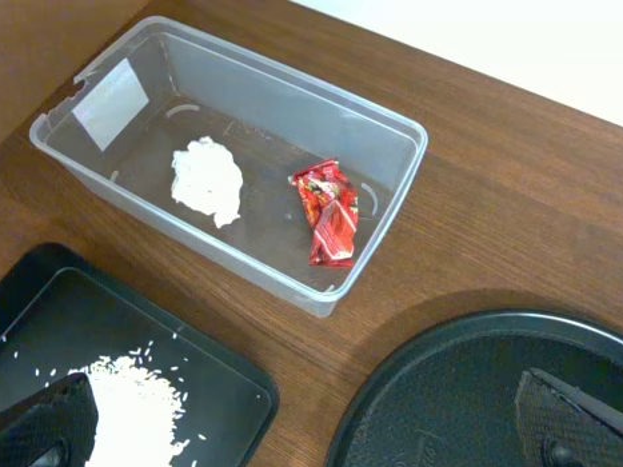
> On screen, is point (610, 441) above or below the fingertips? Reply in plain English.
Point (610, 441) appears below the fingertips in the shot.
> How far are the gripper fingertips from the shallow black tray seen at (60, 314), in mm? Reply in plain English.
The Euclidean distance from the gripper fingertips to the shallow black tray seen at (60, 314) is 386 mm.
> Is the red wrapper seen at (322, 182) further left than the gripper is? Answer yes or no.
no
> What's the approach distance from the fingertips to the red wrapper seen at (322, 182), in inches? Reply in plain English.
Projected onto the approach axis, the distance from the fingertips to the red wrapper seen at (322, 182) comes to 13.5 in.
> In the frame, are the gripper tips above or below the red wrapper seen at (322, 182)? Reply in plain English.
The gripper tips appear below the red wrapper seen at (322, 182) in the frame.
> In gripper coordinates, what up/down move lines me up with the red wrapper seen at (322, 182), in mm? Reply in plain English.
For the arm to point straight at the red wrapper seen at (322, 182), its up/down shift in the tool frame is 65 mm down.
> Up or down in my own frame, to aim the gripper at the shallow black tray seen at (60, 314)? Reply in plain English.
For pointing at the shallow black tray seen at (60, 314), the required vertical shift in the gripper's frame is down.
